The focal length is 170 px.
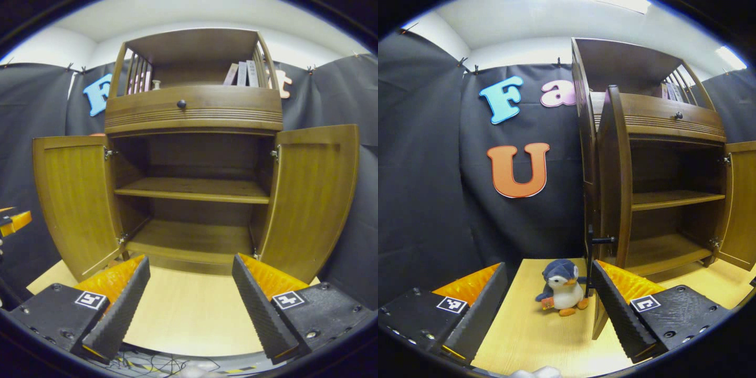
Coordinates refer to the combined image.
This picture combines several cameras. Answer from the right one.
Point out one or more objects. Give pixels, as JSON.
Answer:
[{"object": "pale wooden tabletop", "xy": [527, 336]}]

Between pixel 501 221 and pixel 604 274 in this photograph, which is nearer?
pixel 604 274

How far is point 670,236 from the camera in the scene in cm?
75.4

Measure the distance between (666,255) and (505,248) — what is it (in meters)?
0.794

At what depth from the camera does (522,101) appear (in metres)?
0.776

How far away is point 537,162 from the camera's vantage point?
2.615 feet

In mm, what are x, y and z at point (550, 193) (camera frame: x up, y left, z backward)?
(-25, 83, -814)

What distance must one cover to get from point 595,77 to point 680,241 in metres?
1.060

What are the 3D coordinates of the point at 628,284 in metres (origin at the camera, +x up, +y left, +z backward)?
(-0.078, -0.047, -0.099)

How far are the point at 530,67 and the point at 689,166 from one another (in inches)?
43.88

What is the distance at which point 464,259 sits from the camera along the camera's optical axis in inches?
23.87

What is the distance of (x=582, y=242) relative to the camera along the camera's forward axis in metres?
0.851

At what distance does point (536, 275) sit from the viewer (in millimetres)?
621

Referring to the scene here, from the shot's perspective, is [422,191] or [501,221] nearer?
[422,191]

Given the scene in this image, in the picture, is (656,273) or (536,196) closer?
(656,273)

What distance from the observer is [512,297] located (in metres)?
0.460

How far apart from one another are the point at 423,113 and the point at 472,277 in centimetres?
76.8

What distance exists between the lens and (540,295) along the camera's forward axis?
39.8 centimetres
